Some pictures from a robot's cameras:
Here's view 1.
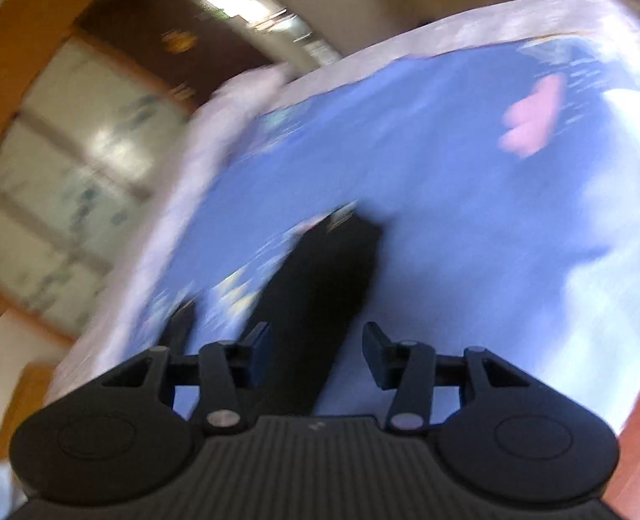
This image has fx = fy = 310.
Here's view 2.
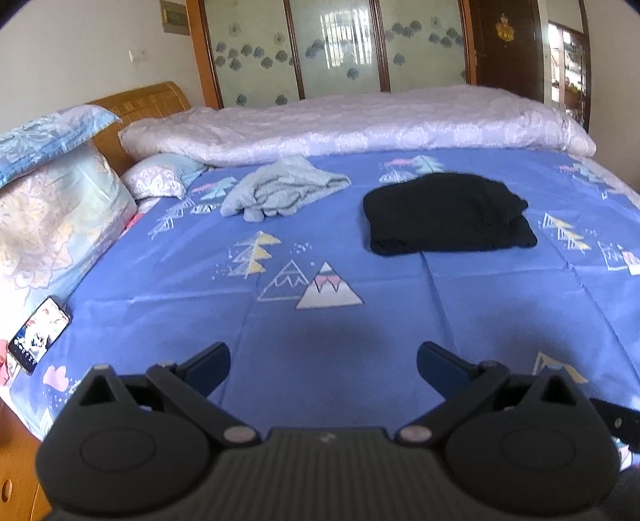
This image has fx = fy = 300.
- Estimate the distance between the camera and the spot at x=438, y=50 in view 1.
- approximately 333 mm
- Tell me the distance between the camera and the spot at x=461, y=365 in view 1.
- approximately 86 mm
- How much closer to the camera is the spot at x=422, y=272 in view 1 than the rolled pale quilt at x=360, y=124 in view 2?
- 694 mm
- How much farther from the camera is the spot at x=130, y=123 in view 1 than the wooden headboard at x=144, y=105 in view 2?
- 668 mm
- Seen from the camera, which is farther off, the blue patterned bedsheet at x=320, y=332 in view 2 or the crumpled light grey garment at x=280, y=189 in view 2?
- the crumpled light grey garment
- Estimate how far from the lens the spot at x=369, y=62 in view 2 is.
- approximately 1797 mm
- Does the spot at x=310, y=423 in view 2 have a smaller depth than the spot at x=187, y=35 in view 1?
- yes
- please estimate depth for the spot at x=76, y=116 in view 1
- approximately 1547 mm
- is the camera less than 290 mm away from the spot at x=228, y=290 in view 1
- no
